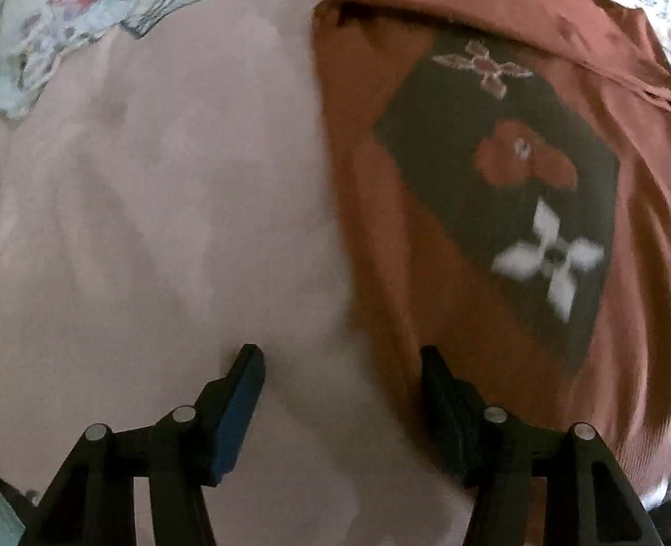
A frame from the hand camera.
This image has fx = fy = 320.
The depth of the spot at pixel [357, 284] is 12.9 centimeters.
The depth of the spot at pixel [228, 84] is 16.4 centimeters.
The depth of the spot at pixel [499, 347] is 11.9 centimeters.
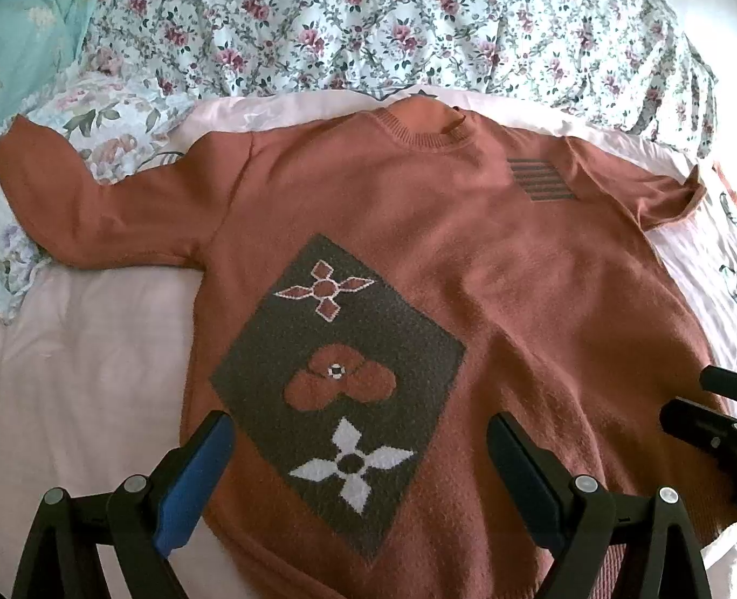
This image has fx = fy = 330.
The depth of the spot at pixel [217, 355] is 22.4 centimeters.
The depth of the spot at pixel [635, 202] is 33.7 centimeters.
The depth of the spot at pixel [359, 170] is 34.6 centimeters.
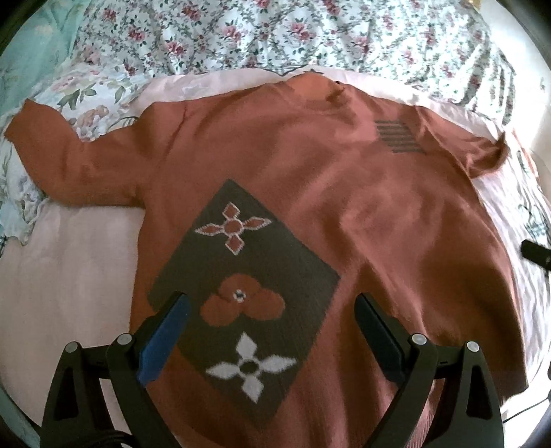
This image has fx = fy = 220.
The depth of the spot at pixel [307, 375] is 14.5 centimeters.
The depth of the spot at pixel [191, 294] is 18.1 centimeters.
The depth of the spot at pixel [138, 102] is 33.1 centimeters.
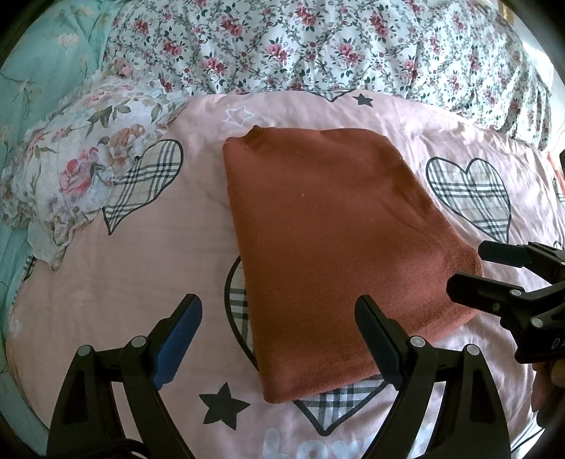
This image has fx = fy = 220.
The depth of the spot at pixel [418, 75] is 30.7 centimeters.
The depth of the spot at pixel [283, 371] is 14.0 centimeters.
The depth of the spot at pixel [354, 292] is 16.2 centimeters.
